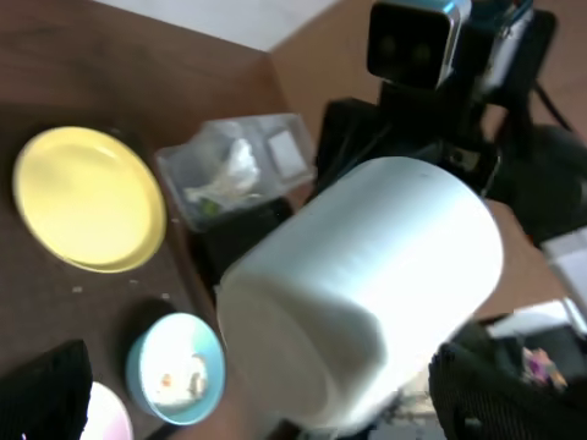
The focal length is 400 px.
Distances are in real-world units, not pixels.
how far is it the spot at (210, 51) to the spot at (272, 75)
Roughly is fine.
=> Around 24 cm, point to point.
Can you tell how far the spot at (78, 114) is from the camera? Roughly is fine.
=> 50 cm, roughly.
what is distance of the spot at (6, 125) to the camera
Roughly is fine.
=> Approximately 41 cm.
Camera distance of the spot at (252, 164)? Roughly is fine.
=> Depth: 67 cm.
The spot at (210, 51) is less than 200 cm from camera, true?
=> Yes.
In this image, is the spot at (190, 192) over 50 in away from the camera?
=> No.
